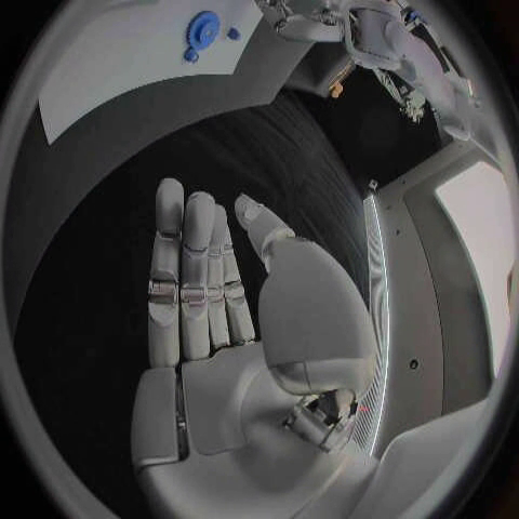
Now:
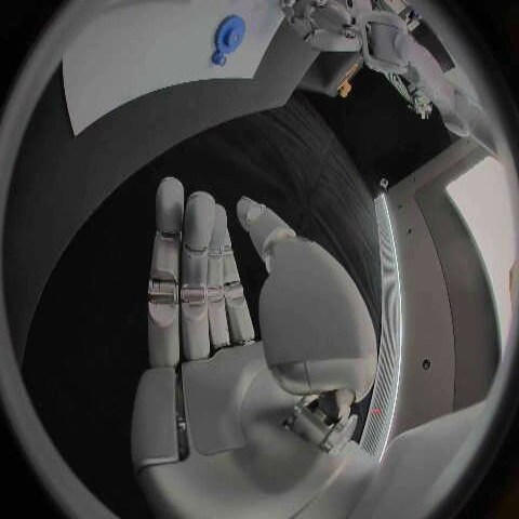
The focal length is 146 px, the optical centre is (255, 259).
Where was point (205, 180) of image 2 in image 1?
[191, 178]
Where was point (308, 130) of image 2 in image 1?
[298, 129]
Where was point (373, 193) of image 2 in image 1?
[362, 193]
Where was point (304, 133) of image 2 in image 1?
[293, 132]
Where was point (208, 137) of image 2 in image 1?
[192, 135]
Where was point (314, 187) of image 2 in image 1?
[301, 187]
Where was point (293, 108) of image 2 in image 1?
[283, 107]
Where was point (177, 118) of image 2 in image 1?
[149, 117]
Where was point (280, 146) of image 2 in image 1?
[267, 145]
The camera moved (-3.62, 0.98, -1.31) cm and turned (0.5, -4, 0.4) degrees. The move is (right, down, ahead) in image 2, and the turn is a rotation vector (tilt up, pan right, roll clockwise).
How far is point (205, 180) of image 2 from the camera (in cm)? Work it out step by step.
In image 1: (191, 178)
Lens distortion: too large to triangulate
Estimated depth ≈ 63.8 cm
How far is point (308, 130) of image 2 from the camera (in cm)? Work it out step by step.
In image 1: (298, 129)
Lens distortion: too large to triangulate
Estimated depth ≈ 129.0 cm
